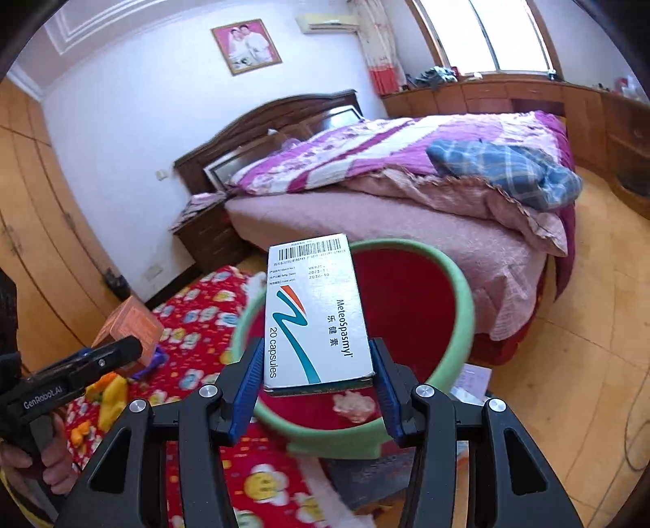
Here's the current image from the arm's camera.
* **the surface at column 235, row 407 / the surface at column 383, row 91 distance:** 3530 millimeters
* **deeper object, the bin at column 455, row 317 vs the crumpled blue plaid cloth at column 508, row 171:** The crumpled blue plaid cloth
* **the surface at column 235, row 407 observed depth:** 71 millimeters
